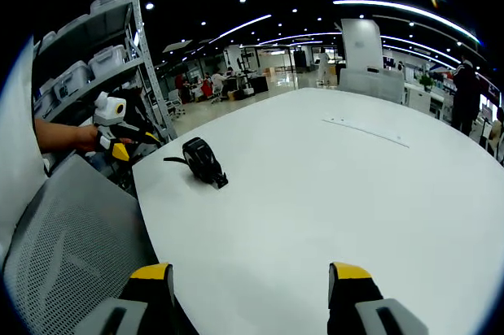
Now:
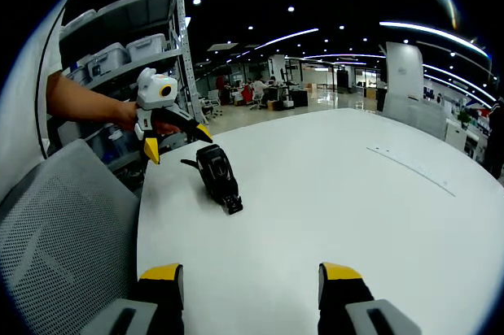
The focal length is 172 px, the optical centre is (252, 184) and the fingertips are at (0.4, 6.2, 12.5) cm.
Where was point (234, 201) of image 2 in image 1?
[220, 178]
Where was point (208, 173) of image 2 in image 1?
[195, 160]
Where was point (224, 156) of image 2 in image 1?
[206, 144]
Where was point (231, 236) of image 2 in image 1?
[221, 215]
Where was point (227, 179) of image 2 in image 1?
[211, 162]
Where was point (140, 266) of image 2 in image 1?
[155, 248]
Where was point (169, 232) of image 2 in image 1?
[169, 218]
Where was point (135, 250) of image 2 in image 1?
[148, 239]
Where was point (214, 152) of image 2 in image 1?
[197, 143]
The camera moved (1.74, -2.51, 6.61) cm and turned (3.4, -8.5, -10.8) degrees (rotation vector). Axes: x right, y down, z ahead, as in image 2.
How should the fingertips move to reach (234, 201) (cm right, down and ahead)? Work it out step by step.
In image 1: (220, 178)
Lens distortion: small
With the camera's turn undone = (220, 178) rotated by (-3.4, 8.5, 10.8) degrees = (246, 185)
Disparity in y = 185 - 201 = -16 px
Pixels from centre = 185 - 184 = 1 px
Depth = (focal length * move down - pixels from centre * move ahead) / disparity = (172 * (-2.51) - 1 * 6.61) / (-16) = (-431.72 - 6.61) / (-16) = -438.33 / (-16) = 27.4 cm
Right of the camera = (x - centre x) * depth / focal length = (234 - 252) * 27.4 / 172 = -2.9 cm
Down from the camera = (y - centre y) * depth / focal length = (201 - 184) * 27.4 / 172 = 2.7 cm
Offset = (right, down, depth) - fingertips = (-2.9, 2.7, 27.4) - (0.4, 6.2, 12.5) = (-3.3, -3.5, 14.9) cm
Would the fingertips close on that exact spot? no
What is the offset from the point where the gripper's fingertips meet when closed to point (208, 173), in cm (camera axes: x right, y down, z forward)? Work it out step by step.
In image 1: (195, 160)
Lens distortion: too large to triangulate
Depth ≈ 27.0 cm
Right of the camera ≈ -7.2 cm
Down from the camera ≈ -1.8 cm
Offset = (right, down, depth) - fingertips = (-7.2, -1.8, 27.0) - (0.4, 6.2, 12.5) = (-7.6, -8.0, 14.5) cm
Would the fingertips close on that exact spot? no
